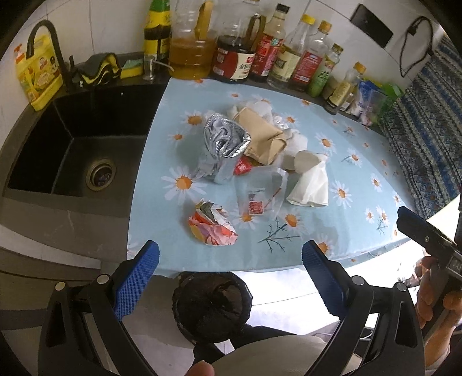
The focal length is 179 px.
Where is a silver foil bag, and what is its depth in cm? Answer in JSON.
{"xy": [222, 142], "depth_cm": 20.7}
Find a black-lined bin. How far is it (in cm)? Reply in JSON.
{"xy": [210, 309], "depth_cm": 56.3}
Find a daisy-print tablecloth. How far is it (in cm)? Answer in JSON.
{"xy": [201, 254], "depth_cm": 22.0}
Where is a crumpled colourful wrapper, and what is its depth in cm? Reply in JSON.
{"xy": [212, 224], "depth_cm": 20.0}
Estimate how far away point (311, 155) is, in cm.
24.3
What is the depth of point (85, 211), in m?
0.200
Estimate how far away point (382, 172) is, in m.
0.414
